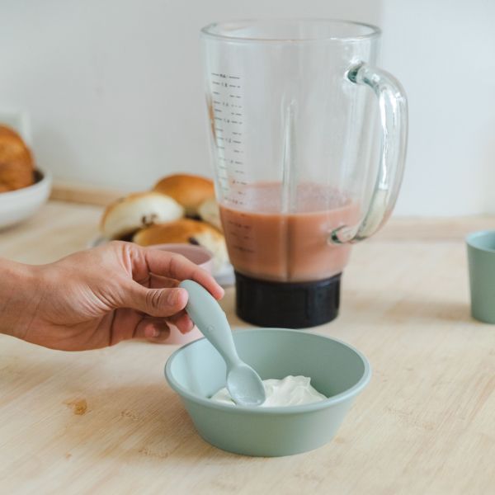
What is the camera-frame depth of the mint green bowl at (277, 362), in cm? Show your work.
Edge pixels: (164, 376), (371, 376)
Actual span across the view: about 17.4 cm
Apparent span = 371 - 164 = 207 px
Focal length: about 850 px
Distance from the camera = focal length * actual span / apparent span = 850 * 17.4 / 207 = 71.4 cm
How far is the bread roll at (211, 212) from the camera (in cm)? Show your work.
Edge pixels: (213, 197), (219, 230)
Actual span across the view: about 4.3 cm
Apparent span = sqrt((219 - 213)^2 + (230 - 197)^2) = 34 px
Distance from the camera = focal length * actual span / apparent span = 850 * 4.3 / 34 = 107.5 cm
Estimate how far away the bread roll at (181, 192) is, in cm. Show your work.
Edge pixels: (156, 182), (198, 212)
Actual span across the view: about 6.9 cm
Apparent span = sqrt((198 - 156)^2 + (212 - 182)^2) = 52 px
Distance from the camera = focal length * actual span / apparent span = 850 * 6.9 / 52 = 112.8 cm
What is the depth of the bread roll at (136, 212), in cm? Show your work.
Edge pixels: (99, 233), (182, 206)
Actual span across the view: about 11.2 cm
Apparent span = sqrt((182 - 99)^2 + (233 - 206)^2) = 87 px
Distance from the camera = focal length * actual span / apparent span = 850 * 11.2 / 87 = 109.4 cm
